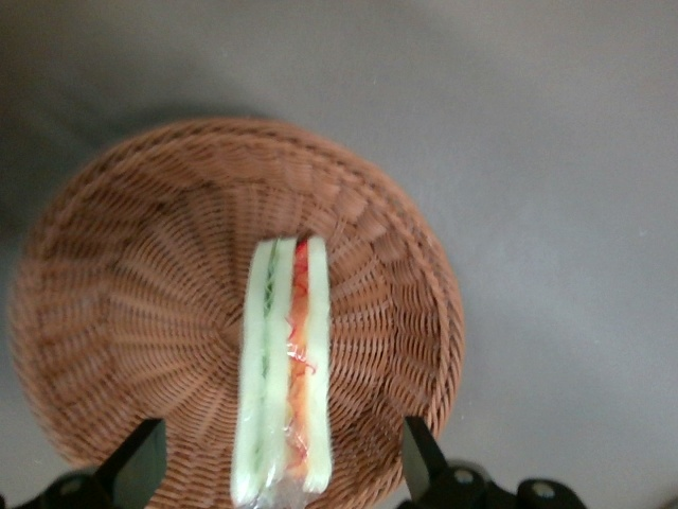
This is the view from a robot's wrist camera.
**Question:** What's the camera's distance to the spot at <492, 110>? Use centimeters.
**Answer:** Approximately 27.9 cm.

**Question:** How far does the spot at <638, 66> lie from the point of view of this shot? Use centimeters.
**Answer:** It's about 27.4 cm away.

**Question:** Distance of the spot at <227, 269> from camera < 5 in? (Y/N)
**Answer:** N

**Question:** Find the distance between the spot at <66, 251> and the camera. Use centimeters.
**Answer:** The depth is 25.5 cm.

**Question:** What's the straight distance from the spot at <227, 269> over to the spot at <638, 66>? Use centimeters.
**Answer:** The distance is about 30.9 cm.

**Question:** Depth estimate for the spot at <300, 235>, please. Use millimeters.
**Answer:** 274 mm from the camera.

